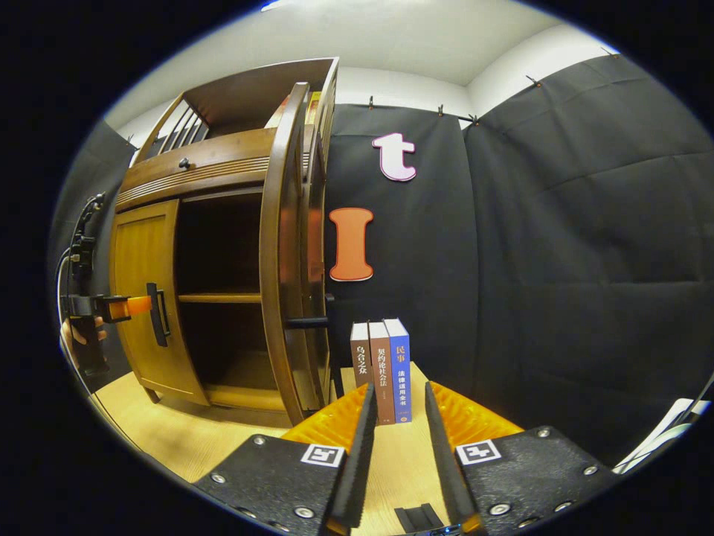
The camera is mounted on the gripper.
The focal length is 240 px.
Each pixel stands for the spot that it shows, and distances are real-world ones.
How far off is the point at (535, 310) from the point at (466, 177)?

77.5 cm.

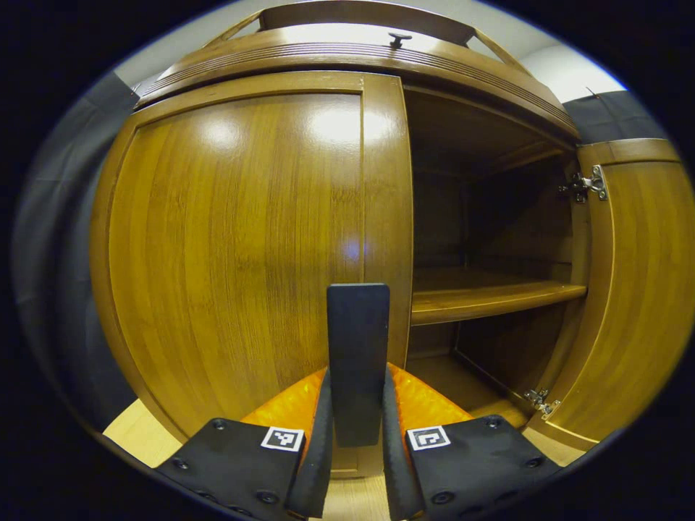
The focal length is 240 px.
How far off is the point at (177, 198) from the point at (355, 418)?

20.5 cm.

